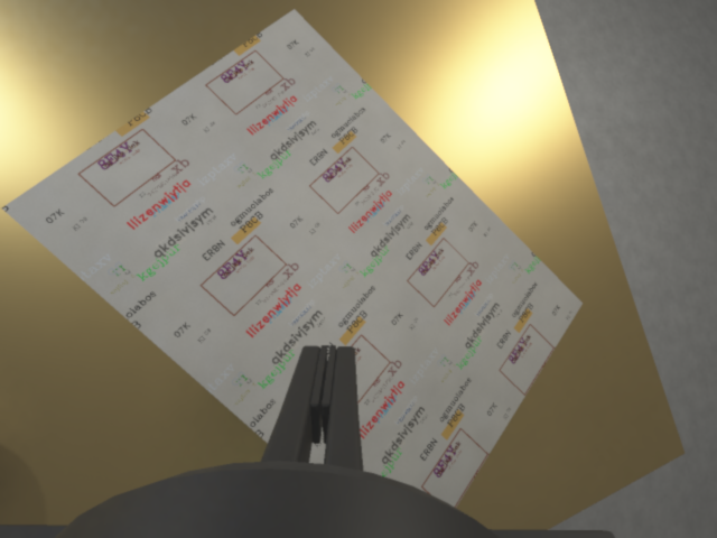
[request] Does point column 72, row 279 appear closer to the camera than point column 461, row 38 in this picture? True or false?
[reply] True.
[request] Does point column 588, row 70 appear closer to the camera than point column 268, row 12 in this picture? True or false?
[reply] False.
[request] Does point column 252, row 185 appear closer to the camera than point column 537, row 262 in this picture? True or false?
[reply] True.
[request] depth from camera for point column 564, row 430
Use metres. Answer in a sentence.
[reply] Point column 564, row 430 sits 0.217 m from the camera.
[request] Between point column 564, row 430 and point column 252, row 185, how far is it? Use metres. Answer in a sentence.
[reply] The estimated distance from point column 564, row 430 to point column 252, row 185 is 0.264 m.
